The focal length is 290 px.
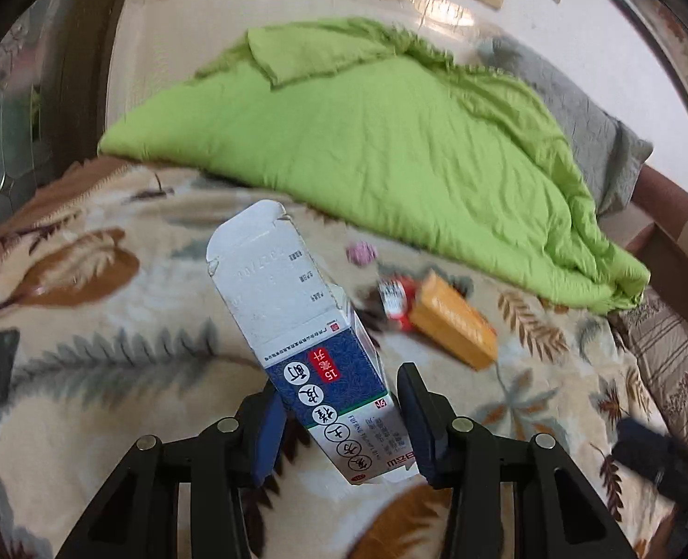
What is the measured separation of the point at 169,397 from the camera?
0.497 ft

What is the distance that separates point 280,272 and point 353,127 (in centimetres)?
39.9

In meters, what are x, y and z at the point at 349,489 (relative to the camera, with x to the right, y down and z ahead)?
(0.003, 0.131, 0.144)

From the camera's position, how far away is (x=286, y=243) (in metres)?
0.09

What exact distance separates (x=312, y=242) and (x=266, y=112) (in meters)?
0.23

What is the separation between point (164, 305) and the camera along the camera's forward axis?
0.21m

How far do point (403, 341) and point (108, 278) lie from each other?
292 millimetres

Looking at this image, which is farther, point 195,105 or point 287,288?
point 195,105

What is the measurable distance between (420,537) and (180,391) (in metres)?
0.19

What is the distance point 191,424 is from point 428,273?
33.4cm

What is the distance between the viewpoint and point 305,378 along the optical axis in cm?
9.2

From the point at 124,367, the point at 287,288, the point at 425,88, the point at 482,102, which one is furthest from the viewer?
the point at 482,102

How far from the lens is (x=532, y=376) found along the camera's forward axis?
279 mm

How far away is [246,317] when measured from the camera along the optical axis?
0.09 meters

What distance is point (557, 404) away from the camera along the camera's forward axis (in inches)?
9.62

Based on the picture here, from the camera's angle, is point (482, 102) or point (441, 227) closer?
point (441, 227)

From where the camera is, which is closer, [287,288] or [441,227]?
[287,288]

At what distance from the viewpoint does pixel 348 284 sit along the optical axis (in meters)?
0.30

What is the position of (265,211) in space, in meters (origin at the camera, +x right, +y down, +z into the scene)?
(-0.027, -0.023, 0.093)

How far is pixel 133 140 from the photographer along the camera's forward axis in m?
0.35

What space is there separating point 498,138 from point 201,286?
25.15 inches

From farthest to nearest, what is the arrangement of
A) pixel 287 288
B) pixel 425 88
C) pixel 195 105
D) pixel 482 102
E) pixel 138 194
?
pixel 482 102 → pixel 425 88 → pixel 195 105 → pixel 138 194 → pixel 287 288

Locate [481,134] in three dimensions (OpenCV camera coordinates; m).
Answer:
(0.290, -0.313, 0.505)
